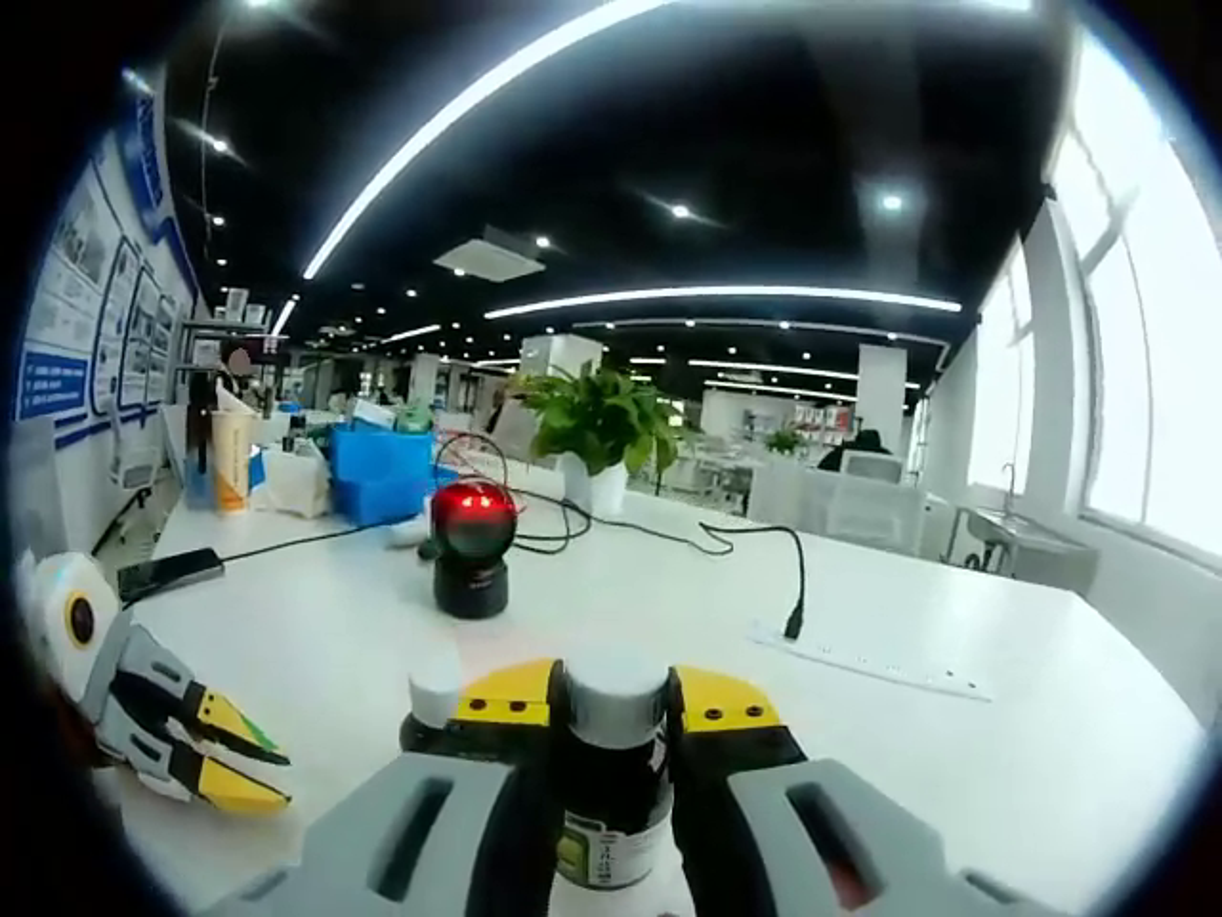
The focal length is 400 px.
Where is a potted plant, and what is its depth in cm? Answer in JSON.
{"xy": [604, 421], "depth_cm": 79.0}
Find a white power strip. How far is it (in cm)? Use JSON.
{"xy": [821, 650], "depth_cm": 37.3}
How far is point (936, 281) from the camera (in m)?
2.595
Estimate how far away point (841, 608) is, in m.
0.483
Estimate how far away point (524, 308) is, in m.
4.828
